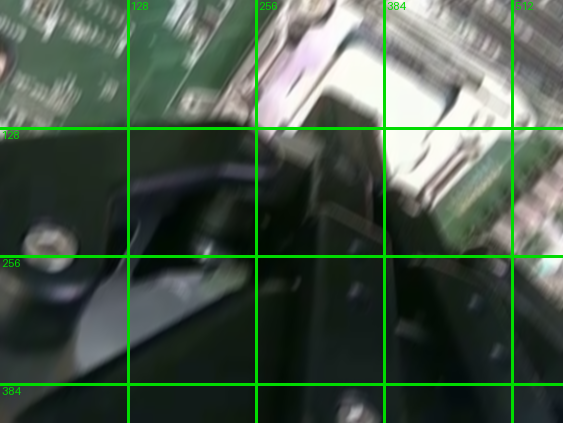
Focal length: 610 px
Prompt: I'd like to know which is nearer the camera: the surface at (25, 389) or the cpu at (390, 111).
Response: the surface at (25, 389)

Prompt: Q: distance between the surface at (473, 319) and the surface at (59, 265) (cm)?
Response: 5.9 cm

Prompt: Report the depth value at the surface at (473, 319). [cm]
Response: 9.1 cm

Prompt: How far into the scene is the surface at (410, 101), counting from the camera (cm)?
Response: 19.1 cm

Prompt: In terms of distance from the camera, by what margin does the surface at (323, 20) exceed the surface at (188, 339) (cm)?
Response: 10.5 cm

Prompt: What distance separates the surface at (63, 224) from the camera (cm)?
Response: 7.5 cm

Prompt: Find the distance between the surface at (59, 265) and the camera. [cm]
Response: 7.0 cm

